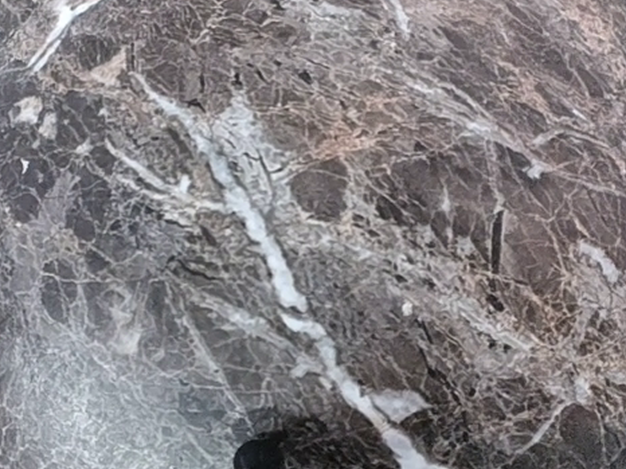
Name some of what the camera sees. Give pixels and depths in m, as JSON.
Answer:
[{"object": "small black earbud", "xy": [265, 449], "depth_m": 0.102}]

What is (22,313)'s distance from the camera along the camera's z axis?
0.124m

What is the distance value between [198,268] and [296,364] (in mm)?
37

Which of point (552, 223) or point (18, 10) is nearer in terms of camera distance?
point (552, 223)

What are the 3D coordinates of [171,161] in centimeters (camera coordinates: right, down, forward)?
(-4.1, -2.2, 12.9)

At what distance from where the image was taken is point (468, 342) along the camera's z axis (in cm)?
11.1

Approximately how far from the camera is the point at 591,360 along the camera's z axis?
107 millimetres

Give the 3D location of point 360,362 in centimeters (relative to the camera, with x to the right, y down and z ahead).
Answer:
(1.2, 3.2, 11.3)

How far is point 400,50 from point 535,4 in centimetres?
5.3

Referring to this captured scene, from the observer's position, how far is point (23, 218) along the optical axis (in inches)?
5.16

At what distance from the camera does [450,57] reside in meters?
0.129

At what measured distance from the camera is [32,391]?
11.8cm

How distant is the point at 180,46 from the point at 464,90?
0.090 meters

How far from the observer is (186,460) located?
4.36 inches

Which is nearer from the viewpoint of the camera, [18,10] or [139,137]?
[139,137]

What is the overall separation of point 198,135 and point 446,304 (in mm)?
84

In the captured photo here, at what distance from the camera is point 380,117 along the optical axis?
0.414 feet
